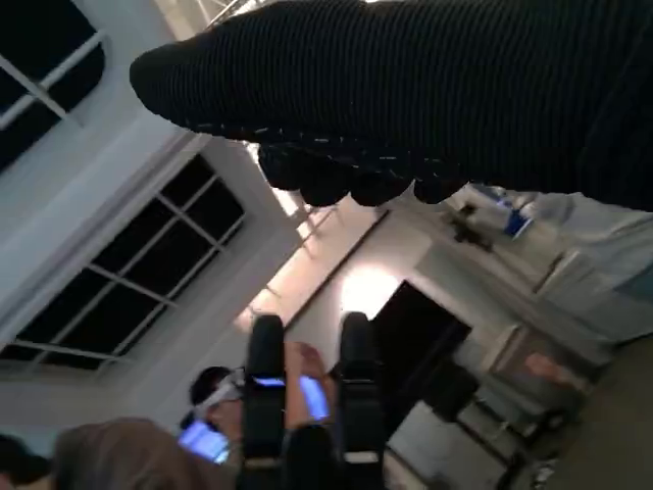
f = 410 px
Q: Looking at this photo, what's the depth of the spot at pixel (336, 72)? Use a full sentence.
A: The camera is separated from the spot at pixel (336, 72) by 0.063m.
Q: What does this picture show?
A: A tilted, slightly blurry view of a room with dark paned windows, black gripper fingers at the bottom, a large black ribbed object at the top, and a person wearing something white on their head.
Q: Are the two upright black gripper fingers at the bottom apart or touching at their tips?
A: Apart
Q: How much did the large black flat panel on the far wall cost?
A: The photo doesn't show its price, so I can't tell.
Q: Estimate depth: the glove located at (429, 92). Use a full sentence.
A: The distance from the camera to the glove located at (429, 92) is 0.059m.
